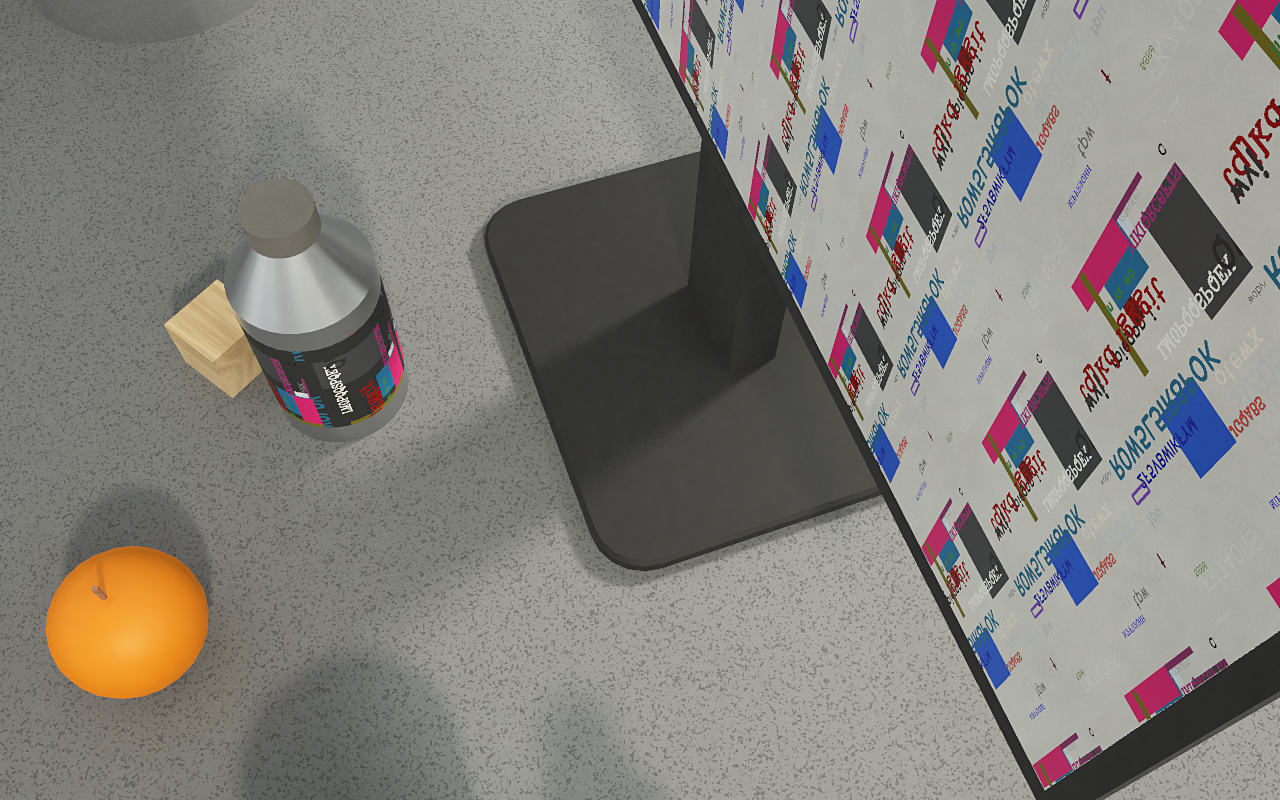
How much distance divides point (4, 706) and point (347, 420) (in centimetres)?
18.7

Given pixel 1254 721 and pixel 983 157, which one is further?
pixel 1254 721

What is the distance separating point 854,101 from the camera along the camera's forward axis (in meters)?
0.341

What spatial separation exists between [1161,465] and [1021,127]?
0.078 m

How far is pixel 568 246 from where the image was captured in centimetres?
62.8

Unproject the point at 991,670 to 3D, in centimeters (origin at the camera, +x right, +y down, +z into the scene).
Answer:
(10.6, 8.2, 36.6)

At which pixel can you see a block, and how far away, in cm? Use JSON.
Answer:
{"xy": [214, 340], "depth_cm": 56.8}

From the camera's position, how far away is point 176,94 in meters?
0.688

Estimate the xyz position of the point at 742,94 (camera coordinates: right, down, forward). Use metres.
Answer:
(0.036, -0.108, 0.427)

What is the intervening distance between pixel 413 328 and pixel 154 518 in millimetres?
153

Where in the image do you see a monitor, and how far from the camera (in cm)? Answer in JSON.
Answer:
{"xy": [960, 332], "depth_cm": 32.0}

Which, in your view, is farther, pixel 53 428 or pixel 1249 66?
pixel 53 428

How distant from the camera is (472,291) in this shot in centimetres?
62.5

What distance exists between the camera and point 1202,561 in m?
0.247

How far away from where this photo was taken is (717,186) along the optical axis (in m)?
0.521

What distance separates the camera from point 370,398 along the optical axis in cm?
55.9

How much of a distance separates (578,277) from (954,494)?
306mm

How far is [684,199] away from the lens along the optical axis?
0.645 metres

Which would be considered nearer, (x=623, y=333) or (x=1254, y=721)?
(x=1254, y=721)
